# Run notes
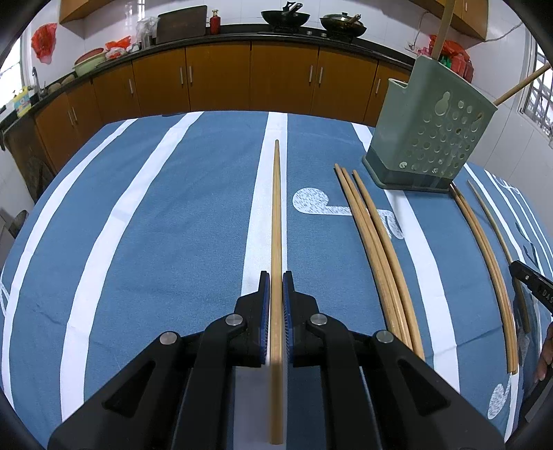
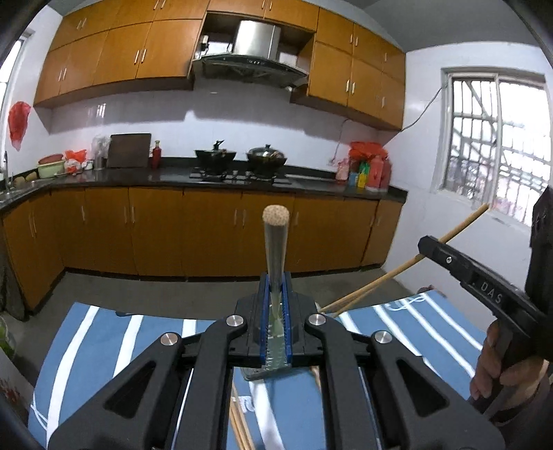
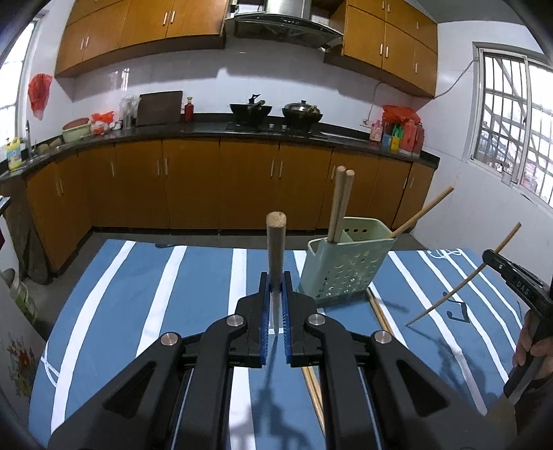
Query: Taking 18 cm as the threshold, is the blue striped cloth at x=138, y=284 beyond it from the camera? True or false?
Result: true
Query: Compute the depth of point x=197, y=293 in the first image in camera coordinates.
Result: 12.0 cm
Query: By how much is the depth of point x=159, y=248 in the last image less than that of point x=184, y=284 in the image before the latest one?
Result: 102.9 cm
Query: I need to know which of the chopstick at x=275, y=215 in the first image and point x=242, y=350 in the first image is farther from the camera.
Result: the chopstick at x=275, y=215 in the first image
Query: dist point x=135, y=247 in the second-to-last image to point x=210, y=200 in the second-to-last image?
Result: 63.8 cm
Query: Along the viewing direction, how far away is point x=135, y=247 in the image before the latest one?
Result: 124.0 cm
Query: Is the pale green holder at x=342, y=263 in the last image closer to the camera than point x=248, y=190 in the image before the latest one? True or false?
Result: true
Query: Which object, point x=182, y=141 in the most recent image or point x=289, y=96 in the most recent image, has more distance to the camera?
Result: point x=289, y=96 in the most recent image
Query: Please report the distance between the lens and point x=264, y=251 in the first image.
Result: 14.3 cm
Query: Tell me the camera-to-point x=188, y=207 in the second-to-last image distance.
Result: 126.7 cm
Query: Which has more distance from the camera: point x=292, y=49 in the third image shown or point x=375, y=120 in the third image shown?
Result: point x=375, y=120 in the third image shown
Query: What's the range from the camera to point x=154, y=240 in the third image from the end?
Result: 14.0 cm
